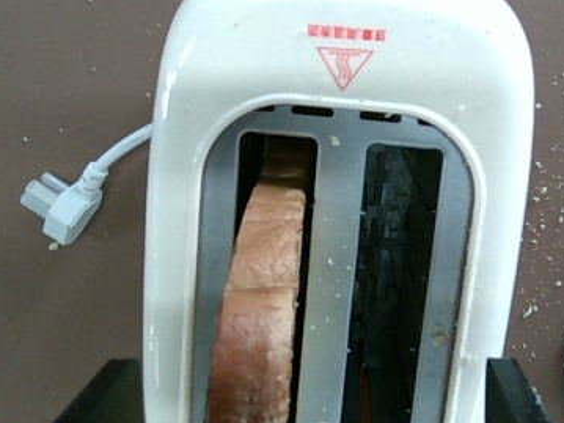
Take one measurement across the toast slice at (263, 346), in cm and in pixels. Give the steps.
Physical size: about 1.8 cm
Edges: (216, 343), (293, 349)
Apparent size = sqrt((293 - 216)^2 + (349 - 343)^2) = 77 px
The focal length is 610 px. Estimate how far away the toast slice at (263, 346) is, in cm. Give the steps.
Depth = focal length * physical size / apparent size = 610 * 1.8 / 77 = 14.3 cm
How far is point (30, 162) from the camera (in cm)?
35.5
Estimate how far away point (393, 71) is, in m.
0.19
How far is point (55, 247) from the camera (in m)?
0.36
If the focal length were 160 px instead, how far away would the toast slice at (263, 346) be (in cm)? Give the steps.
Depth = focal length * physical size / apparent size = 160 * 1.8 / 77 = 3.7 cm
